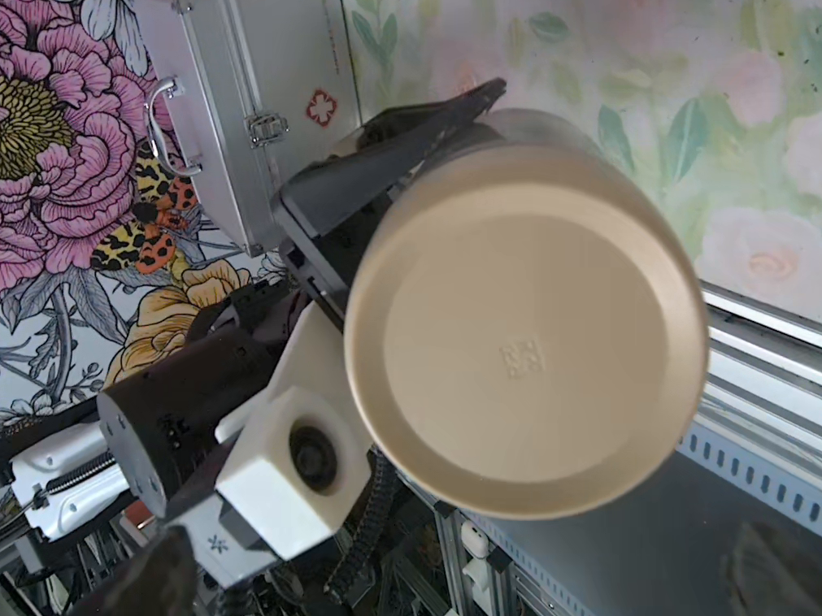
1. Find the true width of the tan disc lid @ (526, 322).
7.3 cm
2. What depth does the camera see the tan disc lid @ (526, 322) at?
11.1 cm
